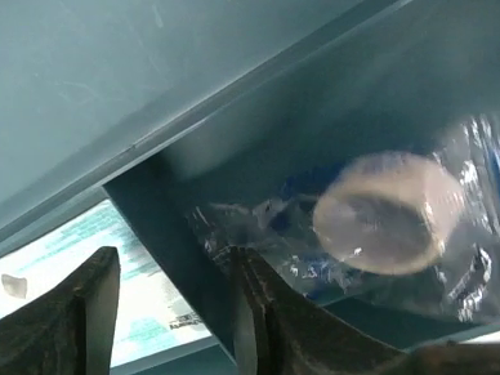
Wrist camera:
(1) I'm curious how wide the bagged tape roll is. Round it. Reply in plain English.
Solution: It's about 1 inch across.
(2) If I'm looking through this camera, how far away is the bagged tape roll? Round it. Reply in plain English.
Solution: About 5 inches.
